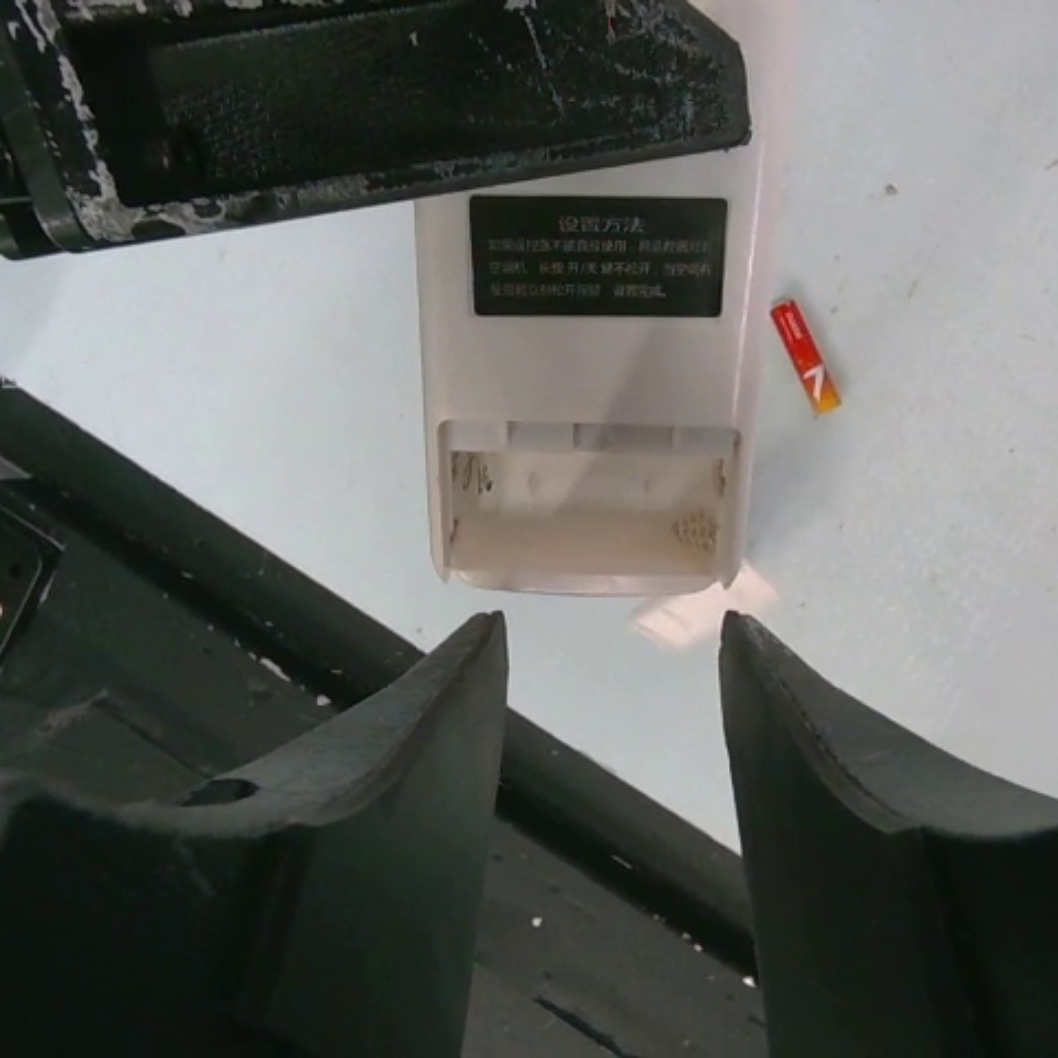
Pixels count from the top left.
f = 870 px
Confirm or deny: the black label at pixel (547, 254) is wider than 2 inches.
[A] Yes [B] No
[B] No
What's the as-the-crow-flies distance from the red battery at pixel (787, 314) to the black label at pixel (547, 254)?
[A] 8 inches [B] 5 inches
[A] 8 inches
